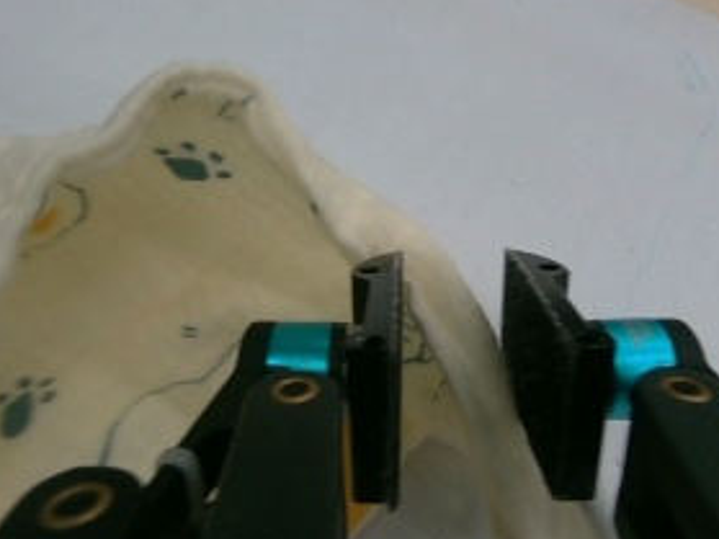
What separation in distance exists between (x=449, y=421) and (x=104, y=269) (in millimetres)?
85

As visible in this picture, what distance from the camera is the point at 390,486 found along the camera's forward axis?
7.7 cm

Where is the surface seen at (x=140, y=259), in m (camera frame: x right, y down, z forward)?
(-0.051, -0.002, 0.136)

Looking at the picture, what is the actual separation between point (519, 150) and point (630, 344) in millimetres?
109

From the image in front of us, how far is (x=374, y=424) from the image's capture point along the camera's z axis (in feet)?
0.24

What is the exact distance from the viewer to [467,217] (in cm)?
16.1

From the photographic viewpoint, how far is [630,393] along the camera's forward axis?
0.230ft

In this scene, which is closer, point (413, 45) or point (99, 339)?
point (99, 339)

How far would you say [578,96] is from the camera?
0.19 metres

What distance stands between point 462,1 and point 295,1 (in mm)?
63

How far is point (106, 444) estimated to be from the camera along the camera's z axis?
10.4cm

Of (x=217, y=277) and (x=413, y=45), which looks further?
(x=413, y=45)

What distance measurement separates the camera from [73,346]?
0.12m

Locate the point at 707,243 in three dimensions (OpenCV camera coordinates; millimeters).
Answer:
(103, -8, 159)

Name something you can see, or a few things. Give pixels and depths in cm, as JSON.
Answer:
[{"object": "cloth", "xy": [171, 230], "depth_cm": 14.4}]

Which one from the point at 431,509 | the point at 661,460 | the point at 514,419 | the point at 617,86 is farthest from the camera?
the point at 617,86

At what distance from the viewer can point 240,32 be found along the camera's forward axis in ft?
0.65

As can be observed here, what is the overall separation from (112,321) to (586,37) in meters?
0.19
